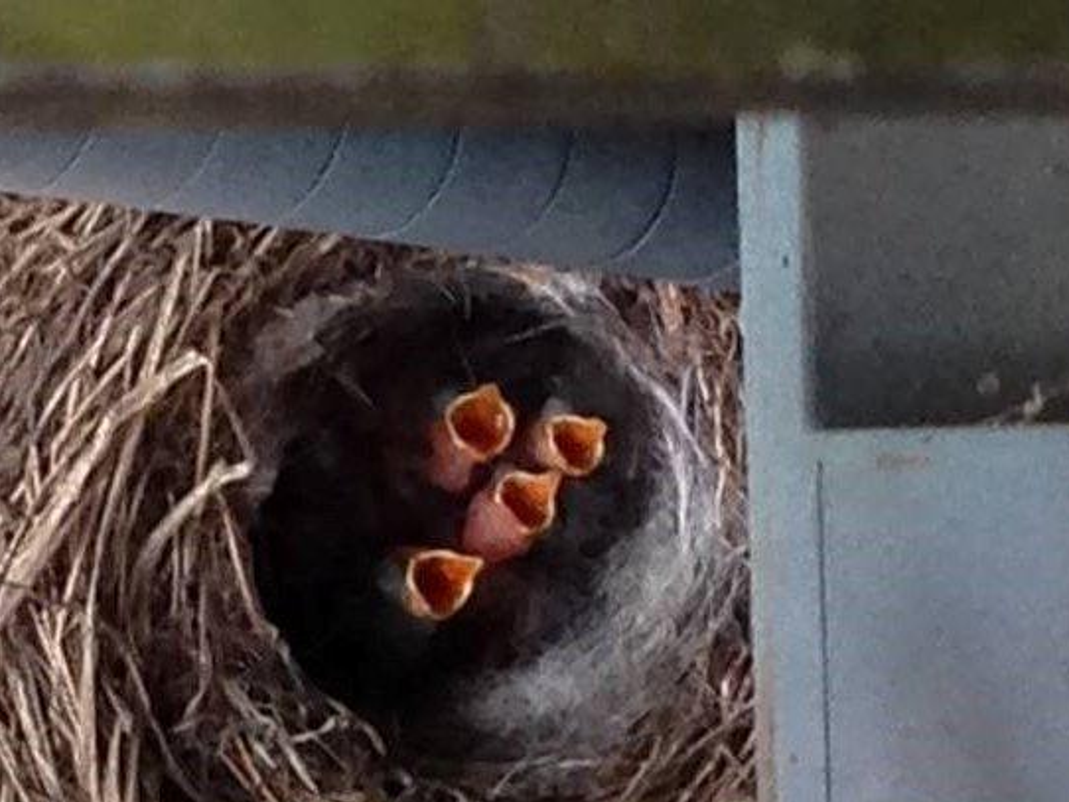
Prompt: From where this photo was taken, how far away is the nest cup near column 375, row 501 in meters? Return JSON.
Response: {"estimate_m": 0.473}

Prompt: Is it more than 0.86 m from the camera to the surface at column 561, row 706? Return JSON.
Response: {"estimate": false}

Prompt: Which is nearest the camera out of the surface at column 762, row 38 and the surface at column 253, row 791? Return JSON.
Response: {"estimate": "surface at column 762, row 38"}

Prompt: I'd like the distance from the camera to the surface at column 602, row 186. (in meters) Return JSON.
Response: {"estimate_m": 0.325}

